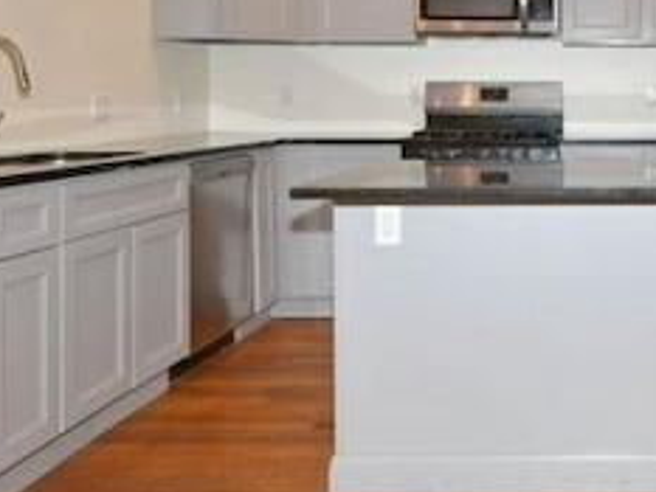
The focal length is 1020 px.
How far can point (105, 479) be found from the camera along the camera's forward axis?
3.32 metres

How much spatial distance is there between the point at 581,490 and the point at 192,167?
2.16 metres

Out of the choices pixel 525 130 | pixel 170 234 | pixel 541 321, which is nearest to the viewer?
pixel 541 321

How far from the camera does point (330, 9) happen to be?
17.7ft

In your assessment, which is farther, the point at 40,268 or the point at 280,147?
the point at 280,147

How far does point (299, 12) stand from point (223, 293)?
1610mm

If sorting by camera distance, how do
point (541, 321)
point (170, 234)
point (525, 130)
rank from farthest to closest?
point (525, 130), point (170, 234), point (541, 321)

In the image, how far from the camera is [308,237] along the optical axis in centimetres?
547

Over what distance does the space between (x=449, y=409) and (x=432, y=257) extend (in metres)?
0.44

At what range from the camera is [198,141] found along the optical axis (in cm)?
500

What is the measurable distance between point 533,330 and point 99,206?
4.88 ft

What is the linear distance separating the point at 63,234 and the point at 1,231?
331mm

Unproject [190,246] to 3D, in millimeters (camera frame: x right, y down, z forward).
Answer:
(-529, -7, 4314)

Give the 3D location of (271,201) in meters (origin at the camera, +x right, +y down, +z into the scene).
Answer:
(-0.26, -0.23, 5.35)

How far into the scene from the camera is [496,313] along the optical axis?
2.85 meters

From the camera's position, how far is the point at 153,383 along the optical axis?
4137 mm

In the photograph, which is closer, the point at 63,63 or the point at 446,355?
the point at 446,355

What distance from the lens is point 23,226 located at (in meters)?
3.06

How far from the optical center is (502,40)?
5.51 meters

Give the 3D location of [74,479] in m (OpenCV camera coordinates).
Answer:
(-0.73, 0.69, 3.34)

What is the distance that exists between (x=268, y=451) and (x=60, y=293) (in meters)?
0.82

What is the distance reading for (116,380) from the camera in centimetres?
370

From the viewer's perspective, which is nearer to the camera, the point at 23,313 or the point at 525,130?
the point at 23,313
